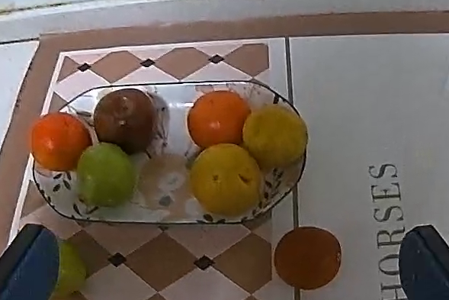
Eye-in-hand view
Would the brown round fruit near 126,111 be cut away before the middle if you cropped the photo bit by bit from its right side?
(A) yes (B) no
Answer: (B) no
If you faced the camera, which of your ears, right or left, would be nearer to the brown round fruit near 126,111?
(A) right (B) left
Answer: (A) right
